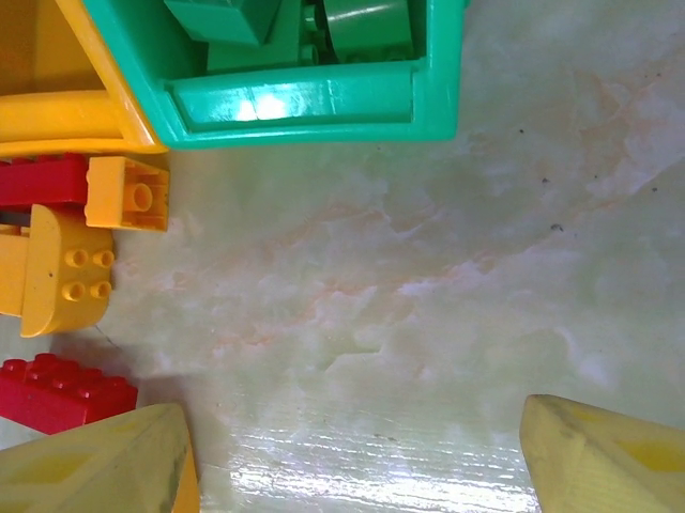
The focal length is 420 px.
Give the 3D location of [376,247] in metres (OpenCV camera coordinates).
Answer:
(0.014, -0.004, 0.184)

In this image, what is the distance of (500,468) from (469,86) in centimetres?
15.9

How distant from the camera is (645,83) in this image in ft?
0.520

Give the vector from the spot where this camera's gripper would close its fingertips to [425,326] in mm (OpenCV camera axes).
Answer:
(32, -7, 85)

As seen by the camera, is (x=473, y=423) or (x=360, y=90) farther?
(x=473, y=423)

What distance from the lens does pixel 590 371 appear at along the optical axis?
0.161m

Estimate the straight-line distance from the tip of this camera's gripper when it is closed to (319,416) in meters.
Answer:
0.103

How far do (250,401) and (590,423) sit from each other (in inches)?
6.19

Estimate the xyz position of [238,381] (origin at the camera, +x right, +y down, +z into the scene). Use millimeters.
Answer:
(-52, 60, 200)

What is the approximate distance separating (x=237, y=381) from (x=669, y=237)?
0.192 m

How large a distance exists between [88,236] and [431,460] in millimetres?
193

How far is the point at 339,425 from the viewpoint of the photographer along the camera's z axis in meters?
0.186

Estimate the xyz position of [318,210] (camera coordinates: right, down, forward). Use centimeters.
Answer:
(-1.2, -2.2, 19.2)

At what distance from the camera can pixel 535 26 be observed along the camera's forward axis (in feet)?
0.555

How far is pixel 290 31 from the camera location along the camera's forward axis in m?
0.158

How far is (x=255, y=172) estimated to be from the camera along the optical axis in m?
0.200

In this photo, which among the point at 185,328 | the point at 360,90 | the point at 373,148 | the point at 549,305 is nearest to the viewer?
the point at 360,90

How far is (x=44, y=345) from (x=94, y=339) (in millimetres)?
36

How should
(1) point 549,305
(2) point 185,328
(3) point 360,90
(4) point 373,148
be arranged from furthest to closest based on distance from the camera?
(2) point 185,328
(4) point 373,148
(1) point 549,305
(3) point 360,90

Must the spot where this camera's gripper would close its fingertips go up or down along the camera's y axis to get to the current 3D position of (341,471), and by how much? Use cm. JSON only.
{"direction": "down", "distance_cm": 6.0}

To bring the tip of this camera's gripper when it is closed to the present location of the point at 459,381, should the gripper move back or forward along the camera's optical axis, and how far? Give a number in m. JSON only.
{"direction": "forward", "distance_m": 0.081}

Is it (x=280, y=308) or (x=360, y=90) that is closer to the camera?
(x=360, y=90)

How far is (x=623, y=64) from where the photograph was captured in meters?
0.161

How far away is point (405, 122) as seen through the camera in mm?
149

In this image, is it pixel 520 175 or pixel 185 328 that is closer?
pixel 520 175

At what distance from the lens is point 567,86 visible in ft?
0.543

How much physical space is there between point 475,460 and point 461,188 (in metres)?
0.113
